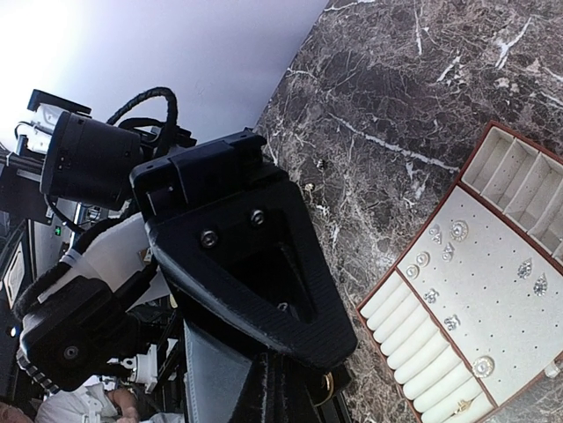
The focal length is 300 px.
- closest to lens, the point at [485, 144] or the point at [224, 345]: the point at [224, 345]
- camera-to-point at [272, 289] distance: 130 millimetres
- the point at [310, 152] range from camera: 462 millimetres
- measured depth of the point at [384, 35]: 362 millimetres
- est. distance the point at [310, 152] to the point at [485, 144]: 292 millimetres
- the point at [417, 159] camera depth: 280 millimetres
